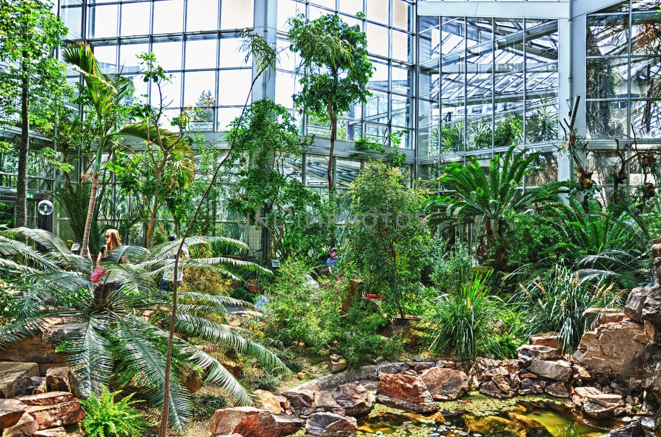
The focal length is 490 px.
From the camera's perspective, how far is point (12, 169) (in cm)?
1172

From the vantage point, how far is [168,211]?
11820 millimetres

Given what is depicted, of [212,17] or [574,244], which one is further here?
[212,17]

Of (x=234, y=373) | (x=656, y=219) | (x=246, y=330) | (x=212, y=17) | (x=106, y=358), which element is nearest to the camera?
(x=106, y=358)

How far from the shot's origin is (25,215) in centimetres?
866

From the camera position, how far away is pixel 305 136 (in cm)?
1258

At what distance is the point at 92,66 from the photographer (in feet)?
24.7

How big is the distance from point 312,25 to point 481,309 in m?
7.92

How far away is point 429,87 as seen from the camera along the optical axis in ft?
49.0

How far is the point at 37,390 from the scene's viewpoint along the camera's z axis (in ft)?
13.1

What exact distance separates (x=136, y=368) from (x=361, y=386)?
2.32m

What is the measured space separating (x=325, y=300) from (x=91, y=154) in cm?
872

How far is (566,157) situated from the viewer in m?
11.1

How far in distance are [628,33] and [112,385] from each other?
40.9 ft

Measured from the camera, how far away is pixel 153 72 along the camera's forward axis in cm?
843

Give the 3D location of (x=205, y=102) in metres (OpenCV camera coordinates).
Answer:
(-3.33, -3.07, 12.94)

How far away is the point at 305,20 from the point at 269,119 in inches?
98.5

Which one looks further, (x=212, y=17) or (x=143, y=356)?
(x=212, y=17)

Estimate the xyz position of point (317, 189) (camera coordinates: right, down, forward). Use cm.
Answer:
(-35, -77, 1322)

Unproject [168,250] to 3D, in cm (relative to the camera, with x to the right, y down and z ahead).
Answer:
(-201, 39, 604)

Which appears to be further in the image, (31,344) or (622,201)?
(622,201)

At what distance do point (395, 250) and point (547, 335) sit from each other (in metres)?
2.29

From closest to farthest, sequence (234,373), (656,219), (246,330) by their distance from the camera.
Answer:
1. (234,373)
2. (246,330)
3. (656,219)
